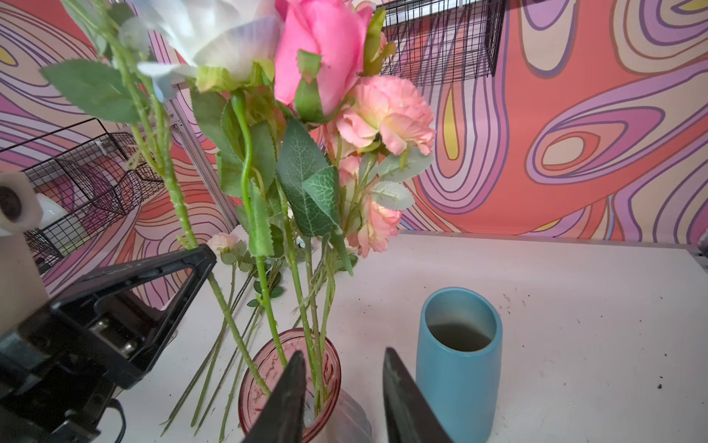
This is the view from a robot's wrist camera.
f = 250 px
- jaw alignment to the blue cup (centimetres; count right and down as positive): [10, 12]
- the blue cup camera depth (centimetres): 22
